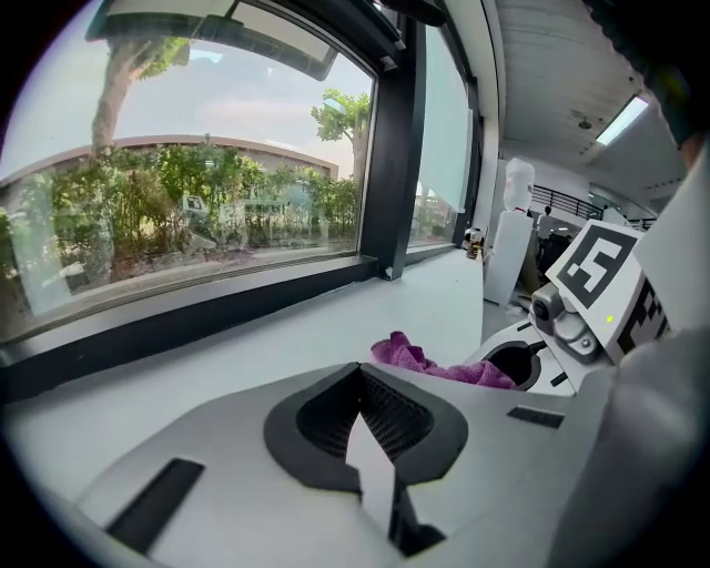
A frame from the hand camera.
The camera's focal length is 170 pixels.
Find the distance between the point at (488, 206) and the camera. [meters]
Roughly 1.931 m.
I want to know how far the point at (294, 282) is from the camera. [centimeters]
Roughly 26.7 cm.
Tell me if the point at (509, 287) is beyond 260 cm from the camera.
Nope.
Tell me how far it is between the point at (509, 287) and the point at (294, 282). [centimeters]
Roughly 174.8 cm.
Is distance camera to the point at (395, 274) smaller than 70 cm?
Yep.
